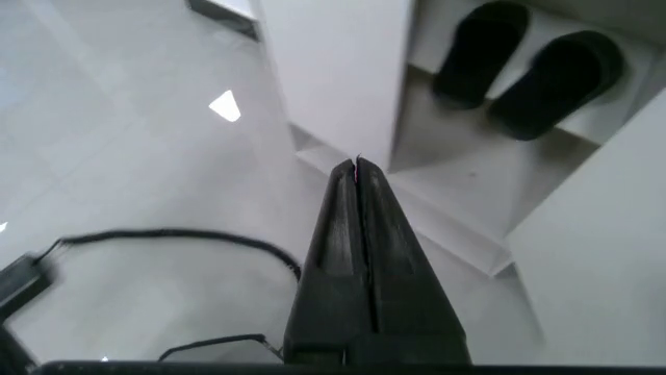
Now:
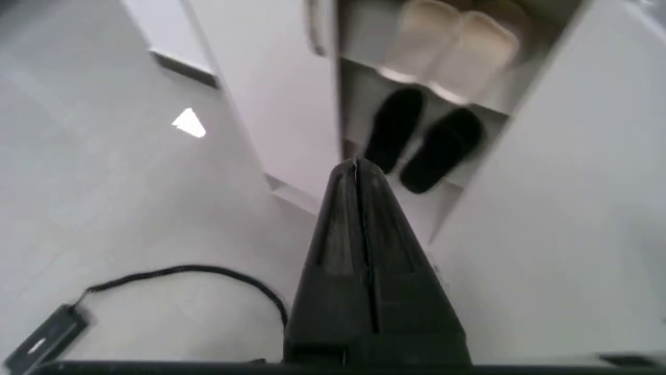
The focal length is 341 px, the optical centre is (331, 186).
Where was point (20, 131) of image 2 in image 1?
[30, 64]
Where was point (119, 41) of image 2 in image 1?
out of view
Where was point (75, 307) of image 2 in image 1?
[41, 260]
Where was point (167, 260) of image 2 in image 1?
[159, 218]
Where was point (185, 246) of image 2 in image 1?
[184, 204]
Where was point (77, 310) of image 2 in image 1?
[43, 264]
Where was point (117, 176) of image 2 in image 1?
[122, 119]
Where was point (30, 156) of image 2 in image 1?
[34, 90]
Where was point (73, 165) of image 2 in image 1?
[77, 102]
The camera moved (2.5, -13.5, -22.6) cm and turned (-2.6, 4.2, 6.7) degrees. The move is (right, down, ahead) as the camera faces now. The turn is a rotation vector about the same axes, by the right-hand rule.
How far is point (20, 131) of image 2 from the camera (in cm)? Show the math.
In image 1: (30, 64)
Lens distortion: small
Without the rotation = (30, 64) rotated by (2.6, -4.2, -6.7) degrees = (-38, 78)
Shift in x = -38 − 20 = -58 px
Pixels from centre = -38 − 331 = -369 px
Depth = (focal length × move right − pixels from centre × move ahead) ÷ shift = (341 × 2.5 − (-369) × (-22.6)) ÷ (-58) = (852.5 − 8339.4) ÷ (-58) = -7486.9 ÷ (-58) = 129.1 cm
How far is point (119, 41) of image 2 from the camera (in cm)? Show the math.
In image 1: out of view, so can't triangulate
Estimated depth ≈ 147.1 cm
